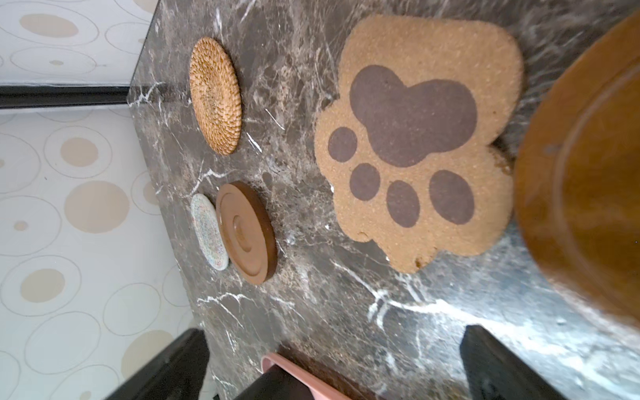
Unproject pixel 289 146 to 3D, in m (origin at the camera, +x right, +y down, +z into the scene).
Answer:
(-0.023, -0.040, 0.210)

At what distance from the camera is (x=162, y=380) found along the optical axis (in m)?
0.075

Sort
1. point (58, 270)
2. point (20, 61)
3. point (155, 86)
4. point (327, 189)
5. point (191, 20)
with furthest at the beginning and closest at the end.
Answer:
point (58, 270)
point (20, 61)
point (155, 86)
point (191, 20)
point (327, 189)

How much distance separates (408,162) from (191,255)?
0.487 m

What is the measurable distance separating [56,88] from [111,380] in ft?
1.853

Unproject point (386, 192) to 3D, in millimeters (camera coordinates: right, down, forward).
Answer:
(39, -4, 150)

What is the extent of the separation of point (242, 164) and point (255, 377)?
0.326m

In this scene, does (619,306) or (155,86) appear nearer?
(619,306)

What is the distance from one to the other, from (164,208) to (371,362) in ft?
1.726

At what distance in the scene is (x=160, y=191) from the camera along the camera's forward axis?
57.0 centimetres

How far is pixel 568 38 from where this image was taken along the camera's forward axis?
82mm

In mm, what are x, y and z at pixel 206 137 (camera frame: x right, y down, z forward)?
(-128, -67, 311)

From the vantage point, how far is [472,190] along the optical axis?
11.4cm

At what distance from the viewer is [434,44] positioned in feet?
0.355

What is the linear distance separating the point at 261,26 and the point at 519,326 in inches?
9.23

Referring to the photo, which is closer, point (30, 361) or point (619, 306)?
point (619, 306)

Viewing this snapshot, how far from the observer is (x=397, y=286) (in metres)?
0.167

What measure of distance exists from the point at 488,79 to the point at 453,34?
2.2cm

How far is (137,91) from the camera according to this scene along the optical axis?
0.499 m

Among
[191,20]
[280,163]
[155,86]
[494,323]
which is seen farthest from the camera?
[155,86]

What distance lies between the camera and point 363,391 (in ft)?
0.733

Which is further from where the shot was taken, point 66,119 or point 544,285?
point 66,119

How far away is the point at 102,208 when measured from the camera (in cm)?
60.2
